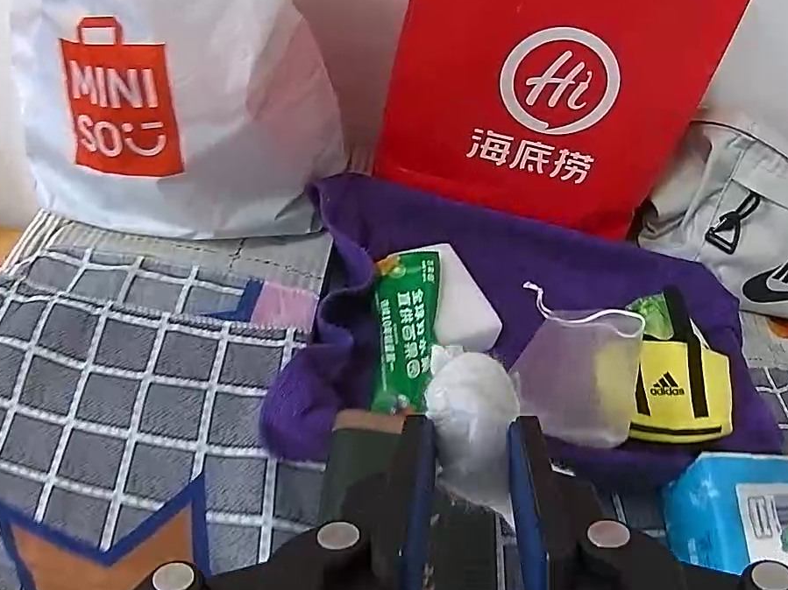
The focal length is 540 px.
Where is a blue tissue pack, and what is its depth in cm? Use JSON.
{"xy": [733, 501], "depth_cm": 27.5}
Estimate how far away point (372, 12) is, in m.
0.404
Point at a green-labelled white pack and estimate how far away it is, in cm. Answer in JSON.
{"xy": [430, 317], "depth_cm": 32.9}
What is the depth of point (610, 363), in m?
0.351
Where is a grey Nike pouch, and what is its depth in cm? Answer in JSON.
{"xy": [774, 230], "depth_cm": 44.6}
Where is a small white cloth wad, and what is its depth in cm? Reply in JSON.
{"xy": [472, 417], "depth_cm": 12.0}
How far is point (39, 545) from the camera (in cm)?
18.9
